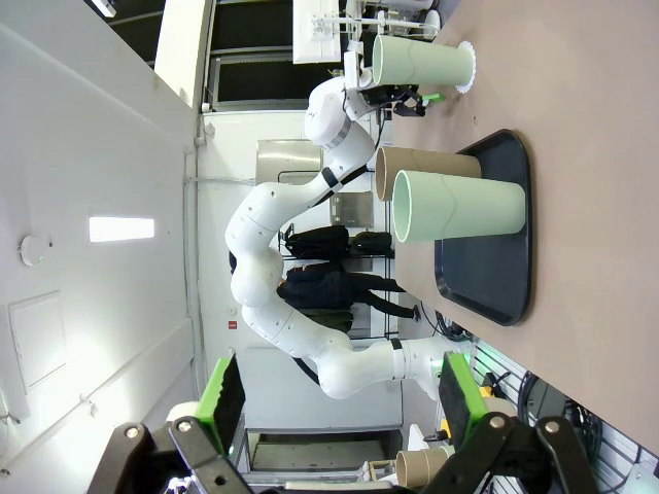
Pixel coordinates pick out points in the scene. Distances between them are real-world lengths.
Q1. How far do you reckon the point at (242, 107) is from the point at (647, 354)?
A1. 4.9 meters.

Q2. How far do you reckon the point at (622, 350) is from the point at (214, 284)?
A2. 4.7 meters.

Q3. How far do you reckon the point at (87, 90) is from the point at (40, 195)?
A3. 0.9 meters.

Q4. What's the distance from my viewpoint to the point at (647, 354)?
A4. 0.2 meters.

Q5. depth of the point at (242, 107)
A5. 4.5 meters.

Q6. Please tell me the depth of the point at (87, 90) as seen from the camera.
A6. 2.1 meters.

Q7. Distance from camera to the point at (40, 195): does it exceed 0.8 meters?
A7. Yep.

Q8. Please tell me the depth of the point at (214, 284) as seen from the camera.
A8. 4.6 meters.

